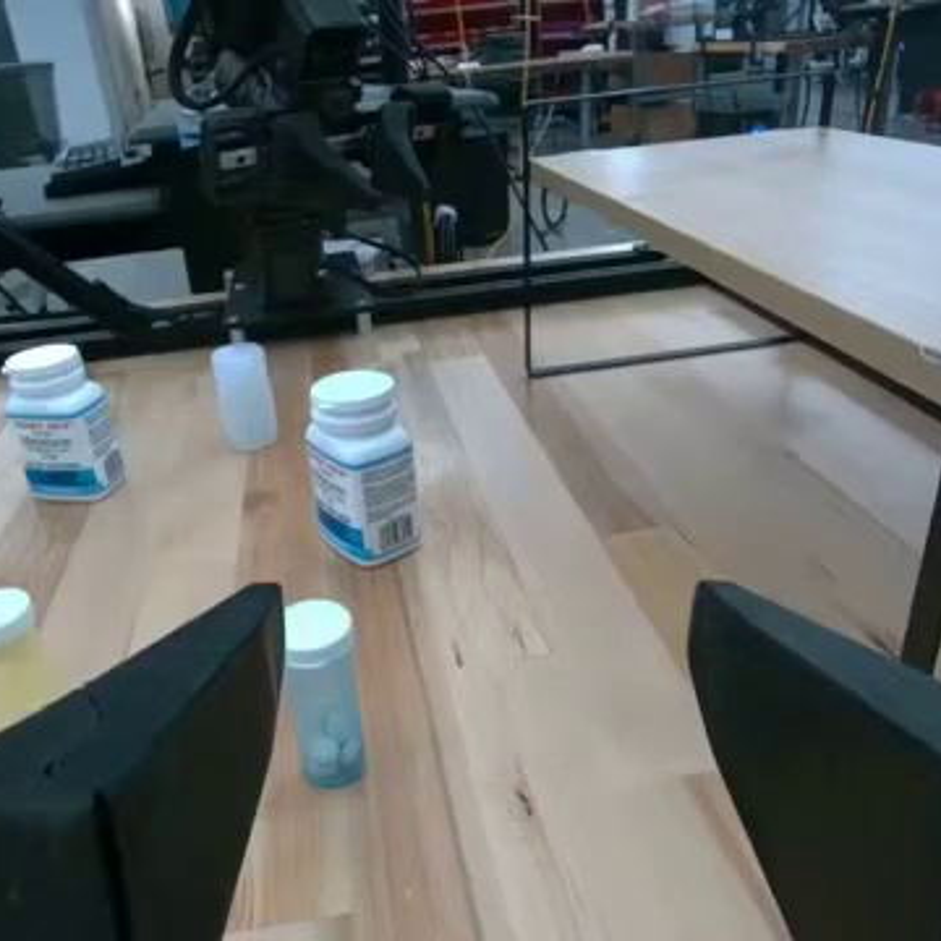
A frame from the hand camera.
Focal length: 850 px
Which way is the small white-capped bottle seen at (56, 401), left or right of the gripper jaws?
left
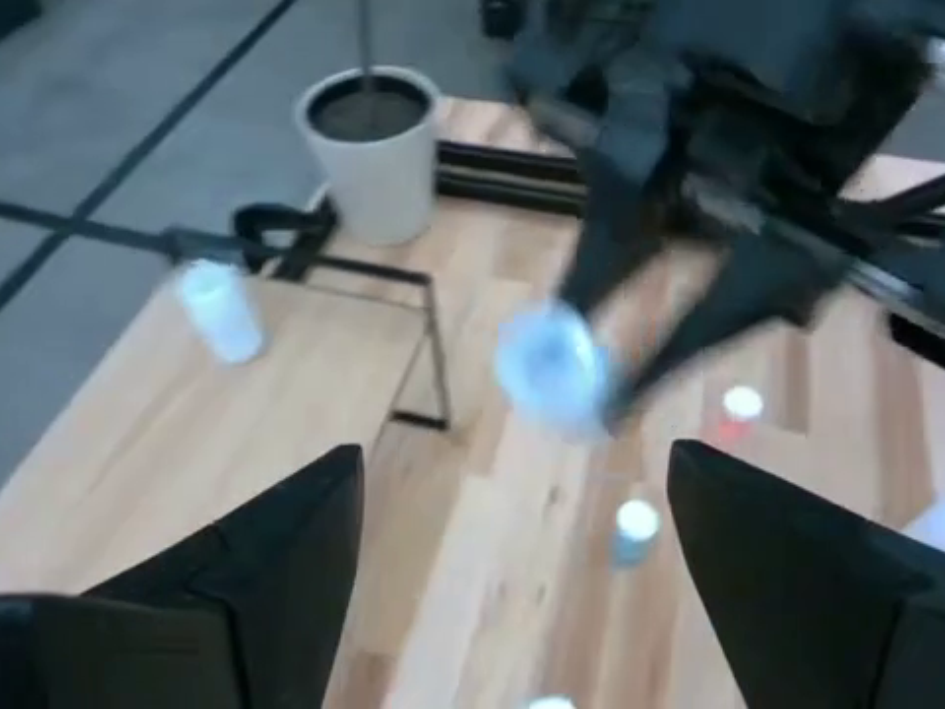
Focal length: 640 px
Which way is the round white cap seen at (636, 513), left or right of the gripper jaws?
right
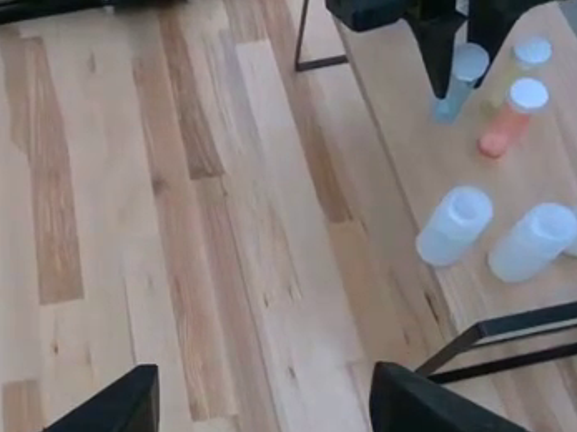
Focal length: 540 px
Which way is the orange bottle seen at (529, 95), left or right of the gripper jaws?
right
